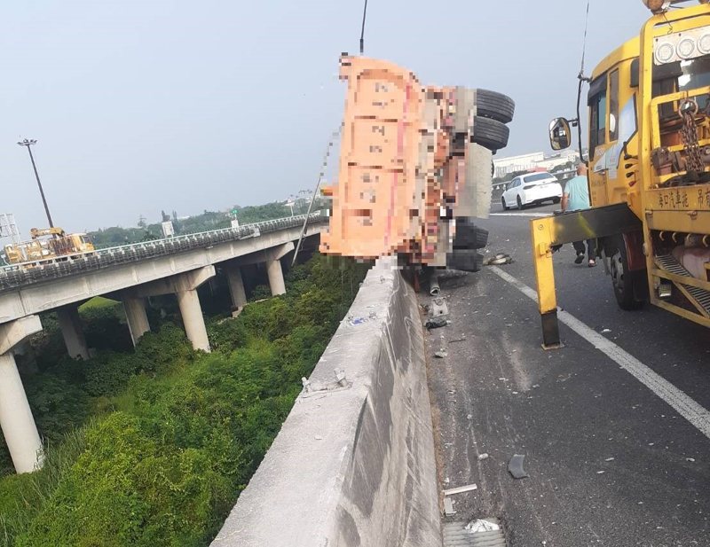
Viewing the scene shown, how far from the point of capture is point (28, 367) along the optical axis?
36562mm

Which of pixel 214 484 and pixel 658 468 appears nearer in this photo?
pixel 658 468

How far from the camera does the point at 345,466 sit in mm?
2195

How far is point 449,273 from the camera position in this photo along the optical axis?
1056 centimetres

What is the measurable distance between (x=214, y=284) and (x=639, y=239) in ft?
186

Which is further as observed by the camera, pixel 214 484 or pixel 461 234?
pixel 461 234

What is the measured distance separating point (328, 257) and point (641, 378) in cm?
365

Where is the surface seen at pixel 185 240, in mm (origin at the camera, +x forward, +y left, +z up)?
(36125, 10504, 2040)

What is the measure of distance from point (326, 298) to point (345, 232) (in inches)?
338

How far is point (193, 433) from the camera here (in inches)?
313

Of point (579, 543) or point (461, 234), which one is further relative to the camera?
point (461, 234)

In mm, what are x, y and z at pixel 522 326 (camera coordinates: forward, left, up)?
(6848, -1970, -627)

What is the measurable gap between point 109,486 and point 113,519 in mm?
646

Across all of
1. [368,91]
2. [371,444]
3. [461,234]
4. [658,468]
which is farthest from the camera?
[461,234]

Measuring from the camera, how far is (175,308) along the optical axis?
51.0m

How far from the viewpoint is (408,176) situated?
6117mm

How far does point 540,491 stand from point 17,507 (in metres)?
14.7

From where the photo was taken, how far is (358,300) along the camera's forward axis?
18.7ft

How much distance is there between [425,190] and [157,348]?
33.5 meters

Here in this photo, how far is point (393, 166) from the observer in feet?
19.7

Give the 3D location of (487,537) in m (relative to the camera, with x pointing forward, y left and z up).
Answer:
(2.95, -0.67, -1.34)

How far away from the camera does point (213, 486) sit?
19.0ft

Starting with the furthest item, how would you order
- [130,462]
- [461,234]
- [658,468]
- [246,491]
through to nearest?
[461,234] → [130,462] → [658,468] → [246,491]
